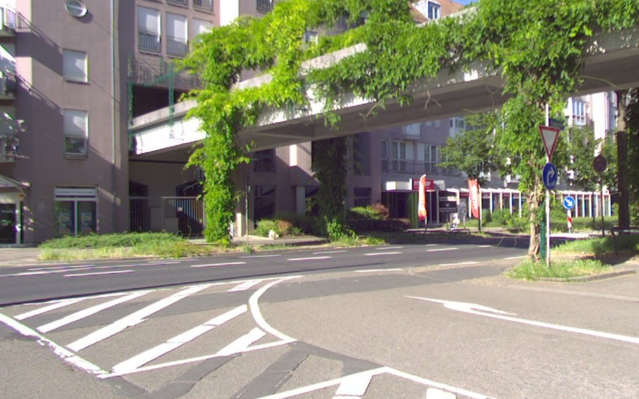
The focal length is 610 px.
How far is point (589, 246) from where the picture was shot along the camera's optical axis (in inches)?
685

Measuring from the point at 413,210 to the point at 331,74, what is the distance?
2770cm

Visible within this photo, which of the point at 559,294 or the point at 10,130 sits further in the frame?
the point at 10,130

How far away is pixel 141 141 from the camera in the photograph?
3222 cm

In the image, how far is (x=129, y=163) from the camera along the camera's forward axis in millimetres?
34775

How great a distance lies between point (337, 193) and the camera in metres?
27.4

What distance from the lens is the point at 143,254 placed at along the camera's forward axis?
904 inches

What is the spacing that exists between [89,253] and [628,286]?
16767mm

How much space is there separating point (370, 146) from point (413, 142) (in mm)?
6127

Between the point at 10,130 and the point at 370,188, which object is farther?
the point at 370,188

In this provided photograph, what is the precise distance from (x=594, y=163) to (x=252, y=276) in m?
12.8

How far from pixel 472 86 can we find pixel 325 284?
7097 mm

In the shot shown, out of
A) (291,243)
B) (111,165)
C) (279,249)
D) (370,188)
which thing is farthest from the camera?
(370,188)

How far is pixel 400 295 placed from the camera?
34.8 feet

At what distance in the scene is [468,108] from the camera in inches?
782

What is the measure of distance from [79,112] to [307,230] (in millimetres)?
12283

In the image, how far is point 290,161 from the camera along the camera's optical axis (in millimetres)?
35943

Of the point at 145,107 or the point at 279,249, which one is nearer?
the point at 279,249

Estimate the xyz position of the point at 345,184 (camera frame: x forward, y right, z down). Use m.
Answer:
(27.91, 1.23, -0.66)

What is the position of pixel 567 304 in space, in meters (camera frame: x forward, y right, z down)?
(9.22, 3.91, 1.61)

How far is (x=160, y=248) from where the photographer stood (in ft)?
76.6

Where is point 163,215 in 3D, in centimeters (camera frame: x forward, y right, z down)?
(3372, -810, 81)

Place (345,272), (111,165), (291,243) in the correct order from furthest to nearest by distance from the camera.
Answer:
(111,165) → (291,243) → (345,272)
